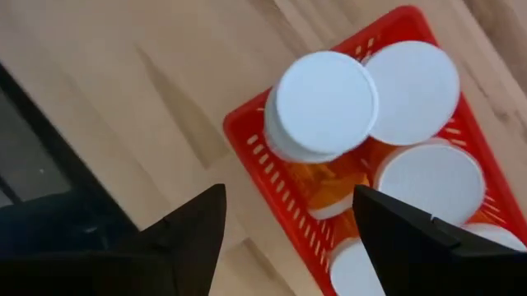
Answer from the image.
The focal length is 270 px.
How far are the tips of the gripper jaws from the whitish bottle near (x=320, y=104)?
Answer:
39 mm
